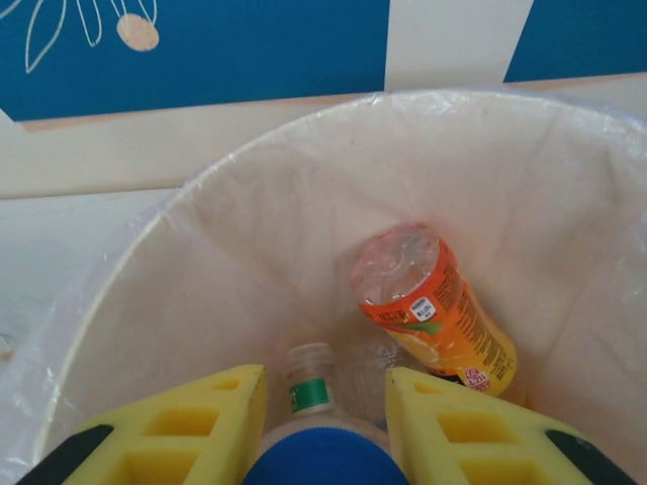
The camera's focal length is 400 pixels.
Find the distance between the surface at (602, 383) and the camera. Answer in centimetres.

Around 22.5 cm

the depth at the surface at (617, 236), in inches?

Around 7.2 in

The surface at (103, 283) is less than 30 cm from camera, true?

Yes

